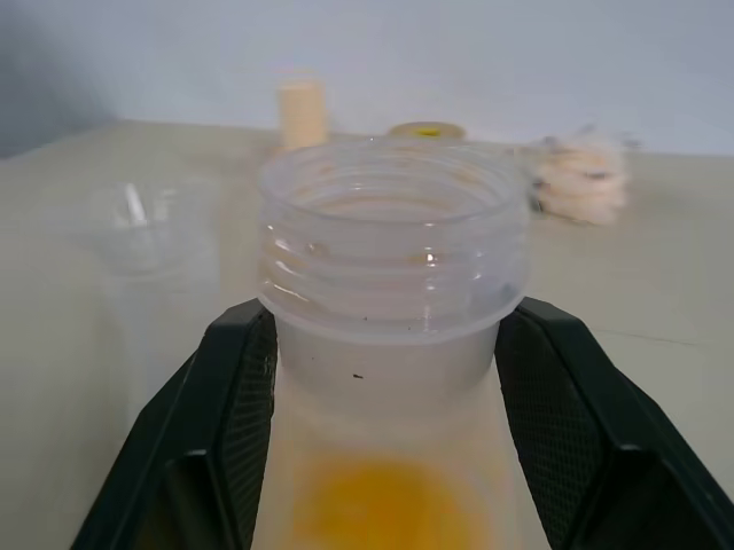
Give me the range from the camera to the spot at [389, 197]. [cm]
Looks like 9.9 cm.

If you stretched a string from the spot at [530, 342] straight to the spot at [565, 342], how long would it be? [cm]
Roughly 0.6 cm.

Depth estimate for the spot at [565, 342], please. [cm]
Somewhere near 7.1 cm.

Which one is less deep in the scene, the spot at [75, 95] or the spot at [266, 290]?
The spot at [266, 290], I think.

What's the range from the camera to the spot at [577, 529]? [cm]
Its depth is about 6.3 cm.

Along the viewing direction, how far away is the spot at [530, 342]? [cm]
Roughly 7.6 cm from the viewpoint.

distance from camera to the spot at [626, 389]? [cm]
Depth: 6.3 cm.

